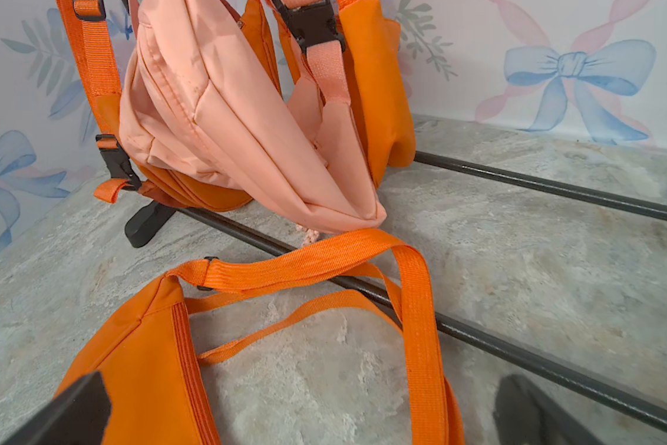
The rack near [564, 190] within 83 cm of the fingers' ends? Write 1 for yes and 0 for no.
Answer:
1
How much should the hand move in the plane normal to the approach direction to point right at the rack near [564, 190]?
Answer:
right by 26.4 cm, down by 11.2 cm
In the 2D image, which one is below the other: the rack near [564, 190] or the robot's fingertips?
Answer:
the robot's fingertips
